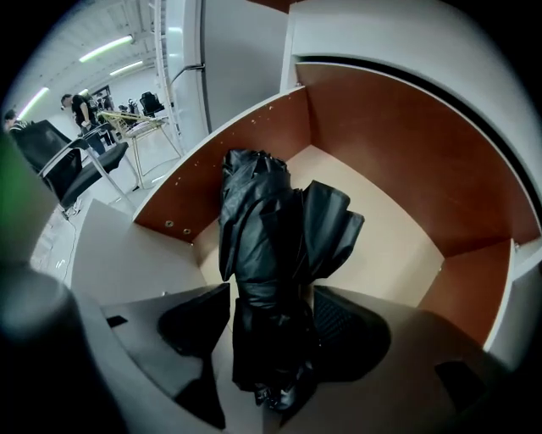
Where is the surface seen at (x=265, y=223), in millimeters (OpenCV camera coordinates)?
(-3, 2, 88)

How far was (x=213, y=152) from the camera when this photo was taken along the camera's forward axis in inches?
4.59

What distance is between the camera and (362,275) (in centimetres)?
11.5

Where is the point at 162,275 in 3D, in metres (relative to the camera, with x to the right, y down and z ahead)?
(-0.108, 0.055, 0.100)

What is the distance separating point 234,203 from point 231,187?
1.5 cm

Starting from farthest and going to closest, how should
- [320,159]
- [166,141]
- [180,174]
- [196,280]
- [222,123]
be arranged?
[166,141] > [222,123] > [320,159] > [196,280] > [180,174]

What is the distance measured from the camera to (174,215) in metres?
0.13

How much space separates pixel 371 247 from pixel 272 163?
13.9 cm

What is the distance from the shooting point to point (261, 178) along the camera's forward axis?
9.3 centimetres

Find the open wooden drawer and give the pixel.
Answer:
[398,246]

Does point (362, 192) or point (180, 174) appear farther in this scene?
point (362, 192)

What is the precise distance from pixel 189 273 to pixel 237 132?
0.17m

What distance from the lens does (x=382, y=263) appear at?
0.11 m

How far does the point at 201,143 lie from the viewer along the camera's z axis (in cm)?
10.8

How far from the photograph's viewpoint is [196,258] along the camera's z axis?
0.17 m

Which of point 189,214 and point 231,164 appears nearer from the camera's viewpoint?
point 231,164

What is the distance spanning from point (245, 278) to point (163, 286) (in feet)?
0.28

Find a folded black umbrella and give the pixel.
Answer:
[271,246]

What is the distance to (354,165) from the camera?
0.15 metres
